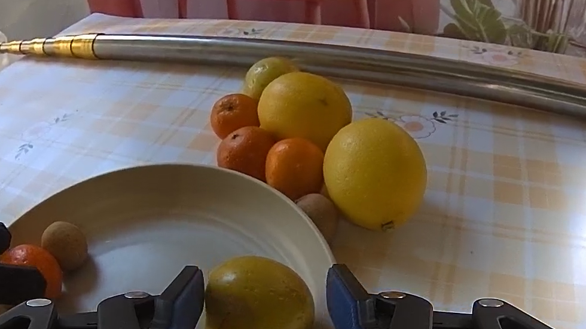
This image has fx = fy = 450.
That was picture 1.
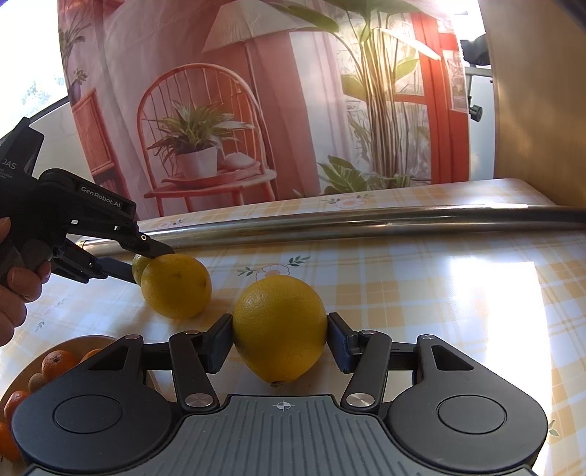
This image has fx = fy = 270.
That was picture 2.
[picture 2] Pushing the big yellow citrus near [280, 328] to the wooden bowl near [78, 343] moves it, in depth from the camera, farther
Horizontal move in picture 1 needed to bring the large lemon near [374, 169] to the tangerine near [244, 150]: left.
